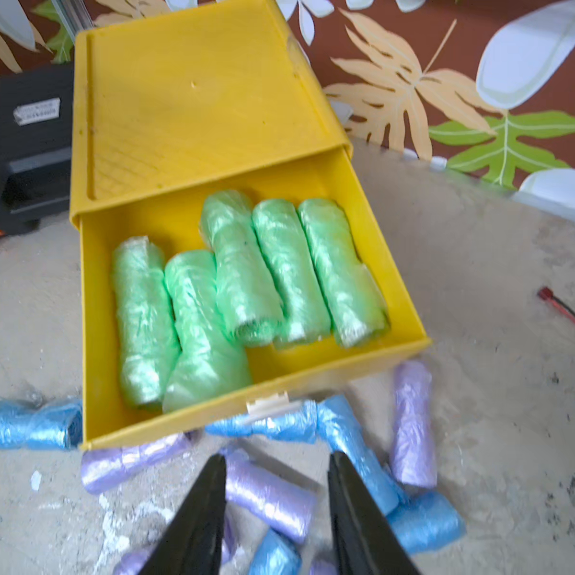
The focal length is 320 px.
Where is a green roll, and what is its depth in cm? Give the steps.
Location: (275, 220)
Opposite edges: (278, 199), (305, 343)
Size in pixels = sqrt((305 - 278)^2 + (343 - 199)^2) = 147 px
True size: about 10.0 cm
Depth = focal length * true size / size in pixels = 320 * 10.0 / 147 = 21.8 cm
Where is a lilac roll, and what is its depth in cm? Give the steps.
Location: (109, 465)
Opposite edges: (81, 475), (173, 456)
Size in pixels = sqrt((173 - 81)^2 + (475 - 456)^2) = 94 px
True size: about 8.8 cm
Depth = focal length * true size / size in pixels = 320 * 8.8 / 94 = 30.0 cm
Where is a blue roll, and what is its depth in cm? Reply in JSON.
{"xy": [292, 426], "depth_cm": 32.3}
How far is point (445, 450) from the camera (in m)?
0.332
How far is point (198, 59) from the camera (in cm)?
26.7
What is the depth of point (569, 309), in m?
0.386
